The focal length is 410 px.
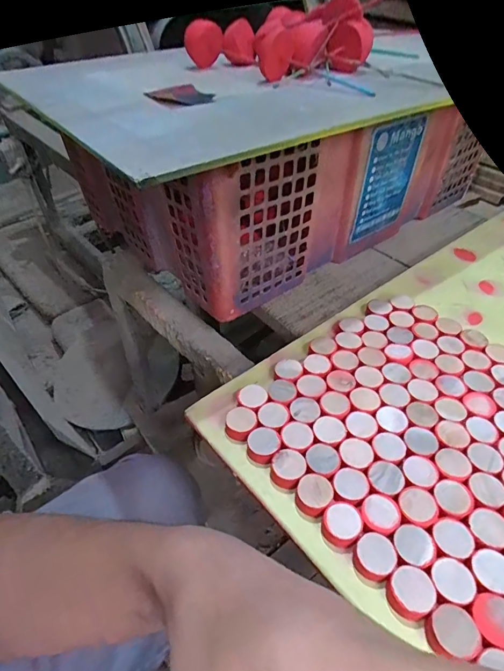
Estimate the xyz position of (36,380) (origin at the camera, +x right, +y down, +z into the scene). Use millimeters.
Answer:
(-543, 114, 1023)

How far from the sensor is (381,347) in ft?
1.10

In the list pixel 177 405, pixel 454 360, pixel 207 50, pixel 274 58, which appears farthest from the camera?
pixel 177 405

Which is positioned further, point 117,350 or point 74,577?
point 117,350

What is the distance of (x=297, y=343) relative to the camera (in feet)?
1.16

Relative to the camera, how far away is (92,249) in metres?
1.31

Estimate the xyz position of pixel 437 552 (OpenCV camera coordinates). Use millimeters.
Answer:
(100, 117, 220)

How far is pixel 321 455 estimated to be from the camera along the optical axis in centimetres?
26.4

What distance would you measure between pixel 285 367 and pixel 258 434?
0.211 ft

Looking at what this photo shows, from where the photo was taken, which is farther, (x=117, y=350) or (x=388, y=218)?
(x=117, y=350)

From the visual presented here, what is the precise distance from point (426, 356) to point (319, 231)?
0.16m

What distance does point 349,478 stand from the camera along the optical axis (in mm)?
252

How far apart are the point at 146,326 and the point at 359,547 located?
89.7cm

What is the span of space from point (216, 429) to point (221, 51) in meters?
0.40

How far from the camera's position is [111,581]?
0.19 meters

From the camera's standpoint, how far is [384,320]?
364mm

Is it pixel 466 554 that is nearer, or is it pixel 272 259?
pixel 466 554

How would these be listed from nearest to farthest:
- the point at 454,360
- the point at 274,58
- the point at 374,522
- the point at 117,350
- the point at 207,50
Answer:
1. the point at 374,522
2. the point at 454,360
3. the point at 274,58
4. the point at 207,50
5. the point at 117,350

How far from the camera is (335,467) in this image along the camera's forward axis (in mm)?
257

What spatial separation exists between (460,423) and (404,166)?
27.9cm

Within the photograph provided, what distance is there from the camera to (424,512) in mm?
235

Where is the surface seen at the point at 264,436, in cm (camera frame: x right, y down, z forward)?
(0.9, 6.8, 27.4)

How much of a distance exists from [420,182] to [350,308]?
0.21 m
